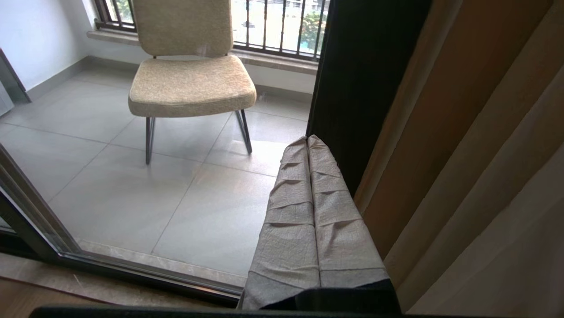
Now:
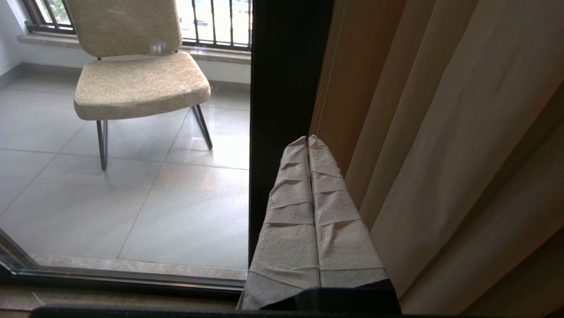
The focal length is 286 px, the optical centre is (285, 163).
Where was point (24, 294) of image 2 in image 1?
[66, 276]
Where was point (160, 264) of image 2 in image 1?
[190, 265]
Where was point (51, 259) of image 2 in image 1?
[92, 245]
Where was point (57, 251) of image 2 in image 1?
[97, 238]
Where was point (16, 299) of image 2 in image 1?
[59, 279]
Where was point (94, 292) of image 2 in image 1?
[126, 283]
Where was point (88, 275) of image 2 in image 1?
[123, 266]
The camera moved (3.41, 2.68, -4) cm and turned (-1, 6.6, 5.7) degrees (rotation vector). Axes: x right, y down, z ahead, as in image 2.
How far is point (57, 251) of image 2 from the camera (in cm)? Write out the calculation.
In image 1: (97, 238)
Lens distortion: small
With the camera's turn undone = (97, 238) rotated by (1, -6.6, -5.7) degrees = (56, 260)
Disparity in y = 260 − 251 = 9 px, too small to triangulate
Depth by eye ≈ 119.8 cm
